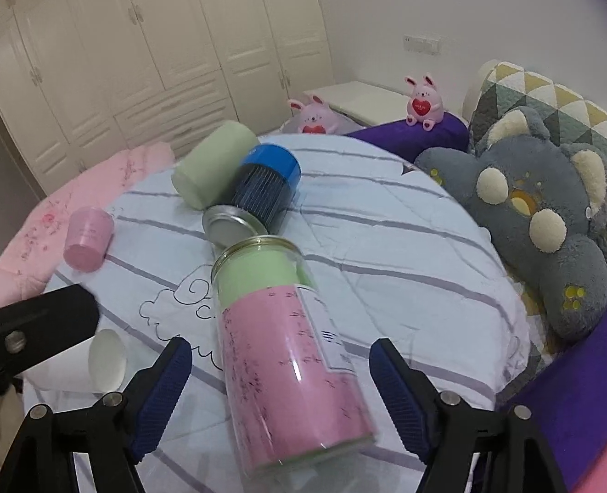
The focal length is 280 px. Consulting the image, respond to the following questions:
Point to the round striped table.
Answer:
(399, 248)

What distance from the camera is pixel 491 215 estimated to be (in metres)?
0.58

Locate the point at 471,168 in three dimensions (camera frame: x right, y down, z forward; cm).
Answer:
(43.7, -20.8, 62.4)

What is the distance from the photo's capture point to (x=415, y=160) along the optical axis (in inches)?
28.28

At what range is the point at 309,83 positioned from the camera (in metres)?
1.85

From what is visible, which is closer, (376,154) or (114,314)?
(114,314)

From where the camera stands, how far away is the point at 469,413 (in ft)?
0.21

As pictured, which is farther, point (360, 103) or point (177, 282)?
point (360, 103)

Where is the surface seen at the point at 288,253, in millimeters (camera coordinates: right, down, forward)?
(-9, 4, 174)

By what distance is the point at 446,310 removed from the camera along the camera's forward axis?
181 millimetres

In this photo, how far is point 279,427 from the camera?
9.4 centimetres

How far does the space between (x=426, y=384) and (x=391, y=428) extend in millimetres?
78

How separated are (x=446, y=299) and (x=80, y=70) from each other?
2.15 m

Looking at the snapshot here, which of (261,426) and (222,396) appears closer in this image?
(261,426)

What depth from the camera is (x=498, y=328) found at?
169 millimetres

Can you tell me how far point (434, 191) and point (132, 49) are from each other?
76.74 inches

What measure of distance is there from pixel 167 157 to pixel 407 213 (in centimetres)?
131.2

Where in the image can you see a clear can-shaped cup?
(289, 362)

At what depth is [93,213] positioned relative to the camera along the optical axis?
0.976 feet
